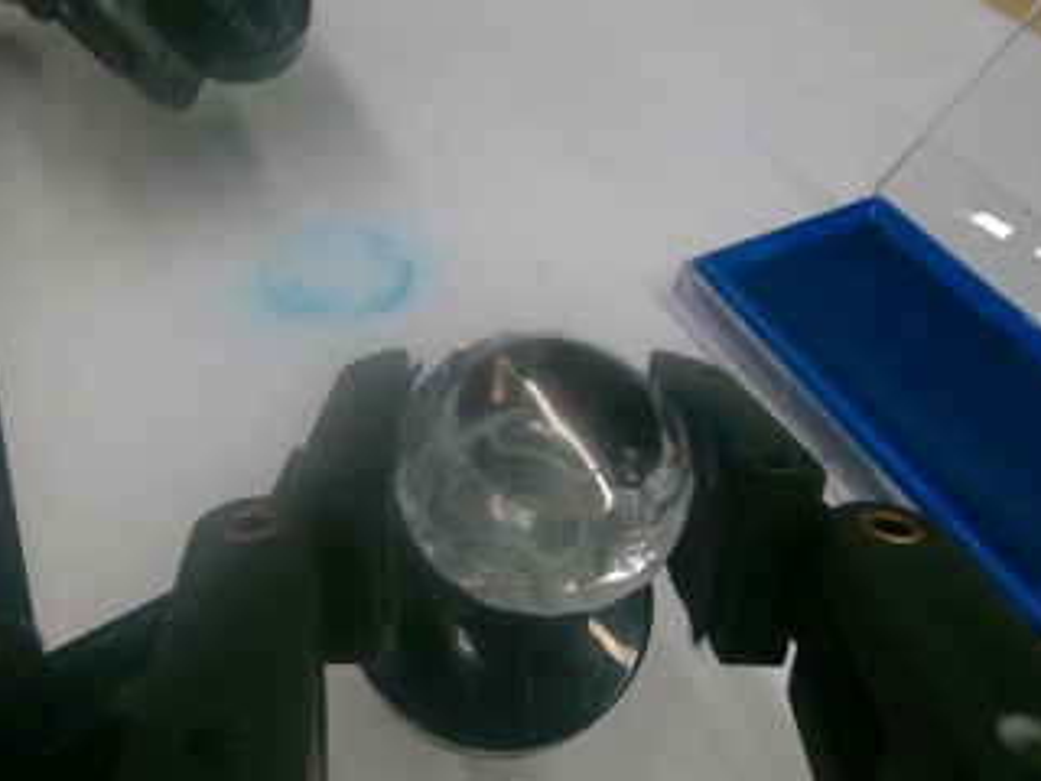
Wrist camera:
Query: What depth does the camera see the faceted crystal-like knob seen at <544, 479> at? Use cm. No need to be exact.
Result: The depth is 8 cm.
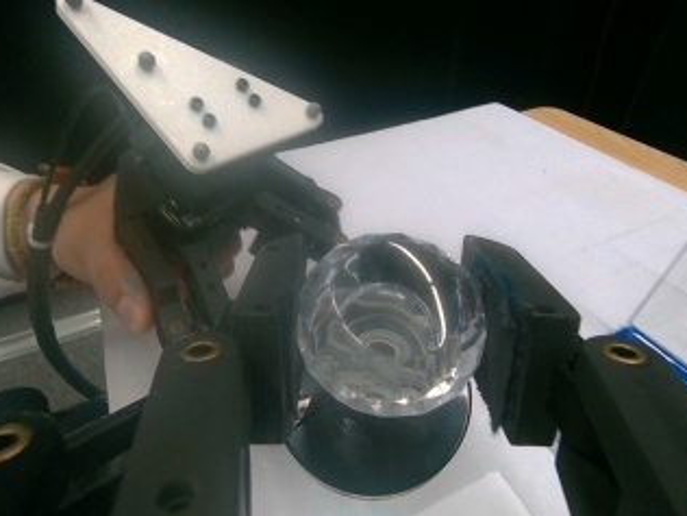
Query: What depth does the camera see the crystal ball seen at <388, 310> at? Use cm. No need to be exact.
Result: The depth is 9 cm.
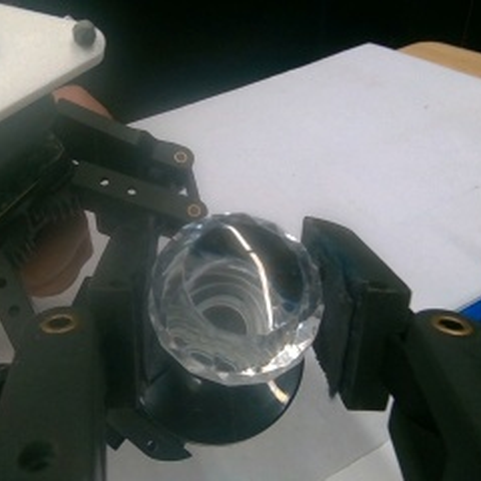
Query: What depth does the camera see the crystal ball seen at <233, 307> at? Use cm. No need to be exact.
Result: The depth is 9 cm.
